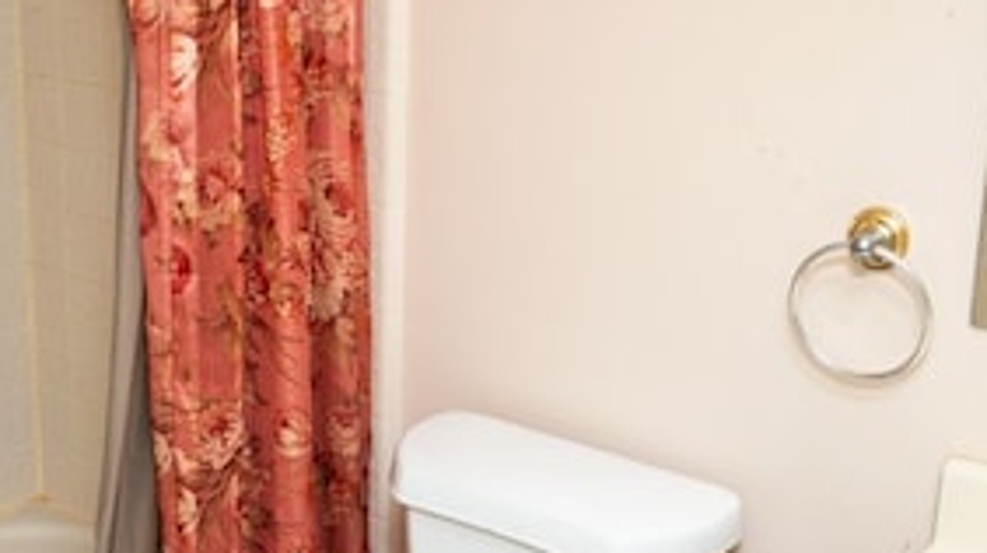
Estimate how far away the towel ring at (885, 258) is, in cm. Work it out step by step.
Edges: (868, 206), (868, 384)
True size ≈ 19.7 cm
Apparent size = 384 − 206 = 178 px
Focal length ≈ 1540 px
Distance from the camera = focal length × true size / apparent size = 1540 × 19.7 / 178 = 170.4 cm
